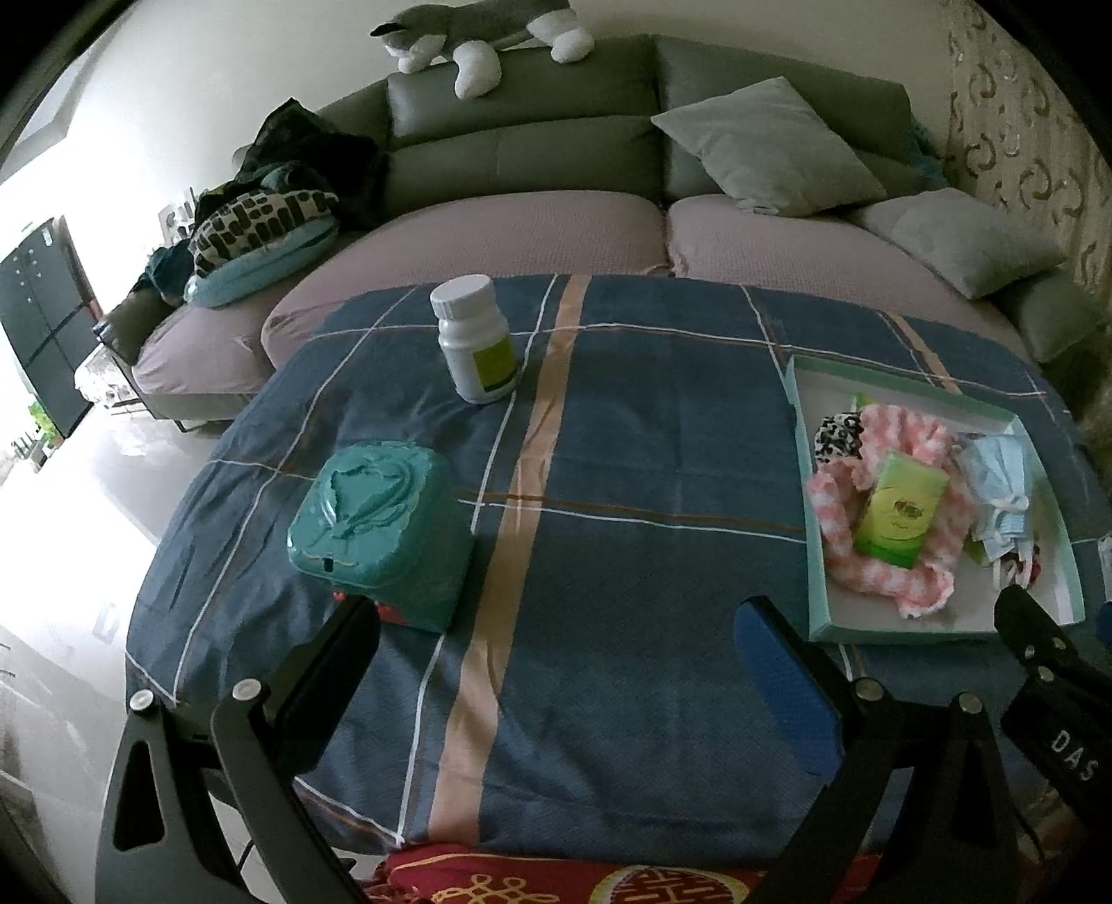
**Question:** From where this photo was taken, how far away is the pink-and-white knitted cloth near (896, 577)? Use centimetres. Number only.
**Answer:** 19.0

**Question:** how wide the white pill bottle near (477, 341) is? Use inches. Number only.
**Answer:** 2.3

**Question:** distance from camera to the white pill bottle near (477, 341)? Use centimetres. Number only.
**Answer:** 31.6

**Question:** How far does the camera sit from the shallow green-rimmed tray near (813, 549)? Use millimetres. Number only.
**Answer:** 214

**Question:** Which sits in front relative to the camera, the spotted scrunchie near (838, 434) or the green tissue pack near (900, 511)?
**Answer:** green tissue pack

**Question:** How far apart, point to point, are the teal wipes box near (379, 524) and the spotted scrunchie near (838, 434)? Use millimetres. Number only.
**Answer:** 272

